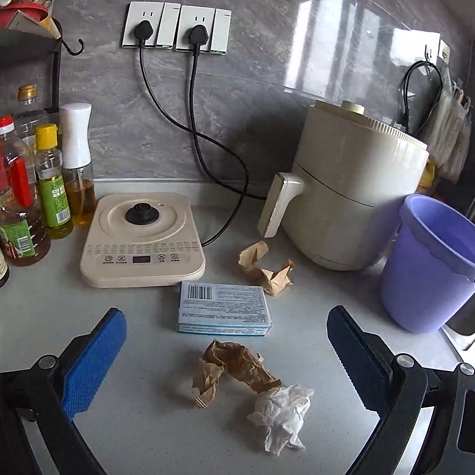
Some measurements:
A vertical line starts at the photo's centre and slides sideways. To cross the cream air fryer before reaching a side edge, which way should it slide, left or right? right
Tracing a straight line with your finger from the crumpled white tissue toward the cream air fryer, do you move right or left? right
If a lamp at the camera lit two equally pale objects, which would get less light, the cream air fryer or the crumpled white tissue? the cream air fryer
